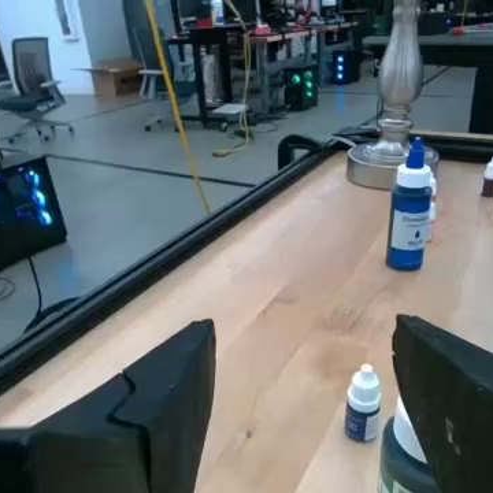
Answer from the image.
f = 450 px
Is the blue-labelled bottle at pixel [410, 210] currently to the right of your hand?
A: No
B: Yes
B
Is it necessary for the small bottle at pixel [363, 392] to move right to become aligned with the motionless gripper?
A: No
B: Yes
A
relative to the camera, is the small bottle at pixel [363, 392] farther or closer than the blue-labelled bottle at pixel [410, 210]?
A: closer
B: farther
A
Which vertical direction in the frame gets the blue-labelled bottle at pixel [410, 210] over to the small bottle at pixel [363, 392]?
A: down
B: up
A
